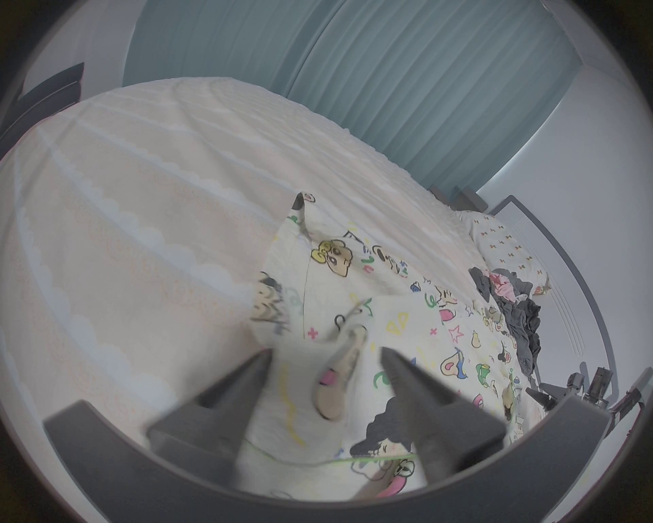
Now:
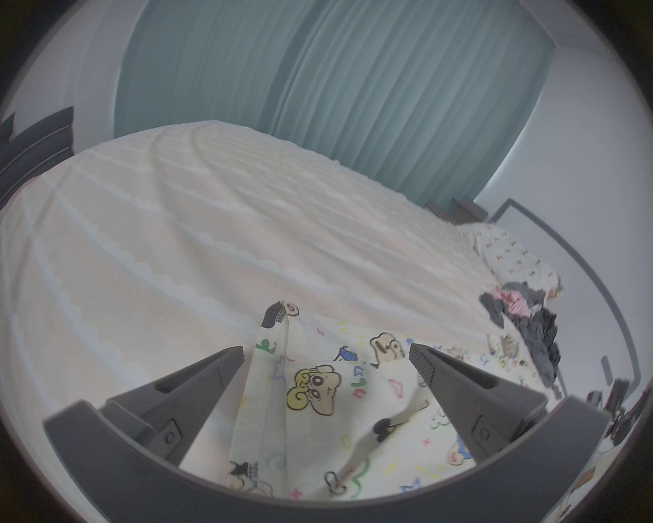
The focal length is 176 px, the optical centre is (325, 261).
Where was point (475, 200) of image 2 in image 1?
[478, 192]
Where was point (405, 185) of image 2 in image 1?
[412, 164]
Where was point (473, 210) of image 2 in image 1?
[474, 201]
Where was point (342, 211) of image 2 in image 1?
[349, 165]
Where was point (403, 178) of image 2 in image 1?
[410, 157]
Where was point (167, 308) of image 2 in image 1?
[191, 193]
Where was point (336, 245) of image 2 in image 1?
[343, 185]
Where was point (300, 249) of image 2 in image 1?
[311, 179]
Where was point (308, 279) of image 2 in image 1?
[317, 199]
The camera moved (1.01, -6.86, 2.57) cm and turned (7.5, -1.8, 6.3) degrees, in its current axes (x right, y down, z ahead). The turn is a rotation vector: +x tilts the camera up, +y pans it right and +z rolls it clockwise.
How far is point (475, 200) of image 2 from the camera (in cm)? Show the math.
Same point in image 1: (478, 192)
Lens distortion: too large to triangulate
Estimated depth ≈ 120.6 cm
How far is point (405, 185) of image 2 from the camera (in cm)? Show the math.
Same point in image 1: (412, 164)
Lens distortion: too large to triangulate
Estimated depth ≈ 122.4 cm
